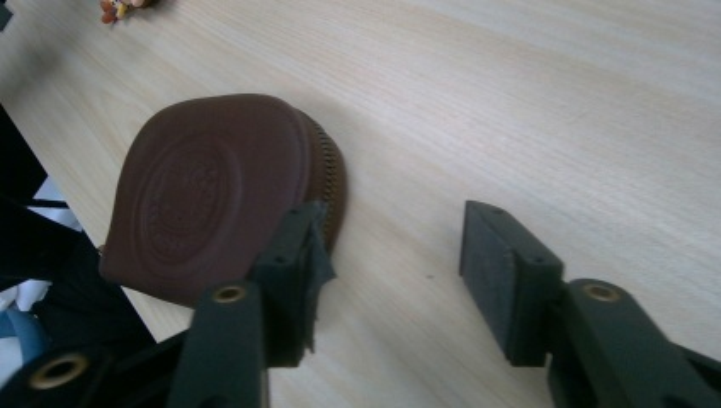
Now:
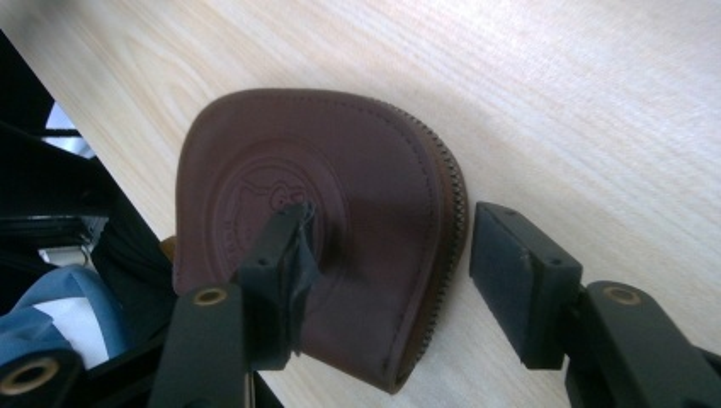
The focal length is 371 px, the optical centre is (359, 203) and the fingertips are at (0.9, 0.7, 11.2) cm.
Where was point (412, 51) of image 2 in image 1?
[309, 77]
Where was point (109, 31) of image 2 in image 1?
[87, 87]
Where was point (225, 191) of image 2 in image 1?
[155, 178]
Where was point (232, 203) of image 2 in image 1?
[160, 186]
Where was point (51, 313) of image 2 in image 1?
out of view
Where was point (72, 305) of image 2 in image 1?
[2, 343]
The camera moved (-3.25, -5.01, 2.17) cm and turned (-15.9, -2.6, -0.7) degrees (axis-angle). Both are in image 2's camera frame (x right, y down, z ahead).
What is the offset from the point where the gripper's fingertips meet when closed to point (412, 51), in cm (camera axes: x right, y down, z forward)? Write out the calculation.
Match in image 1: (309, 77)
Lens distortion: small
With the camera's turn undone = (309, 77) rotated by (15.9, 2.6, 0.7) degrees = (322, -53)
Parallax in y = -53 - 51 = -104 px
Pixels from centre = -53 - 203 = -256 px
Depth = (focal length · move down - pixels from centre · move ahead) / parallax = (371 · (-5.01) - (-256) · 2.17) / (-104) = (-1858.71 - (-555.52)) / (-104) = -1303.19 / (-104) = 12.5 cm
Right of the camera = (x - centre x) · depth / focal length = (412 - 359) · 12.5 / 371 = 1.8 cm
Down from the camera = (y - centre y) · depth / focal length = (51 - 203) · 12.5 / 371 = -5.1 cm
Offset = (right, down, depth) - fingertips = (1.8, -5.1, 12.5) - (0.9, 0.7, 11.2) = (0.9, -5.8, 1.3) cm
Would the fingertips close on that exact spot? no
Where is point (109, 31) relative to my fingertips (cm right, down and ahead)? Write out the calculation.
Match in image 1: (87, 87)
Lens distortion: small
With the camera's turn undone = (87, 87) rotated by (15.9, 2.6, 0.7) degrees = (79, -37)
Parallax in y = -37 - 31 = -68 px
Pixels from centre = -37 - 203 = -240 px
Depth = (focal length · move down - pixels from centre · move ahead) / parallax = (371 · (-5.01) - (-240) · 2.17) / (-68) = (-1858.71 - (-520.8)) / (-68) = -1337.91 / (-68) = 19.7 cm
Right of the camera ≈ -13.4 cm
Down from the camera ≈ -9.3 cm
Offset = (right, down, depth) - fingertips = (-13.4, -9.3, 19.7) - (0.9, 0.7, 11.2) = (-14.3, -10.0, 8.5) cm
Would the fingertips close on that exact spot? no
